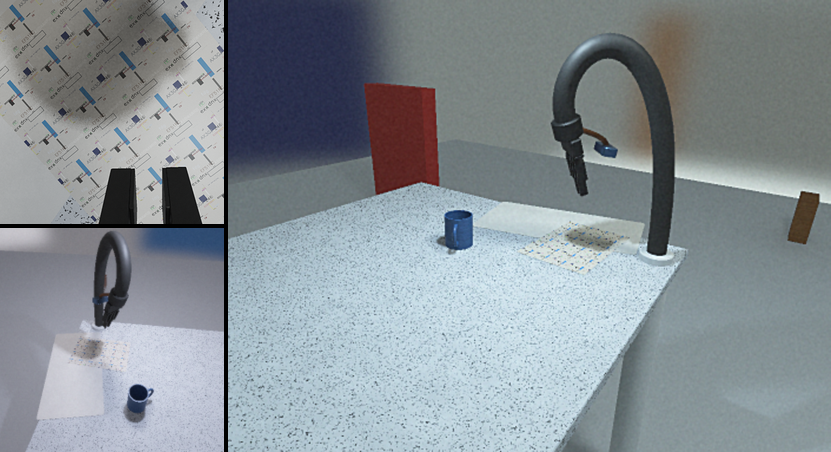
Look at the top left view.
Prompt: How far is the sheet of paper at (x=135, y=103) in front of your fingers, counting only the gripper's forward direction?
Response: roughly 161 mm

